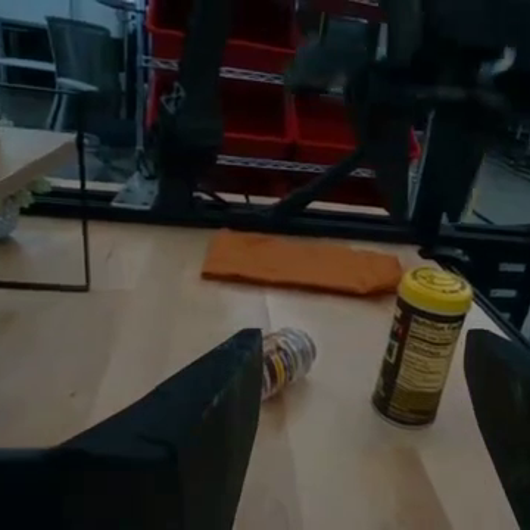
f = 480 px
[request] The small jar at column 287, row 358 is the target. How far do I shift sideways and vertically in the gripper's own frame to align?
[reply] Move the gripper 3.7cm left and 12.4cm down.
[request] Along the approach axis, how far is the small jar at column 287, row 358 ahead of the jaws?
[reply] 20.7cm forward.
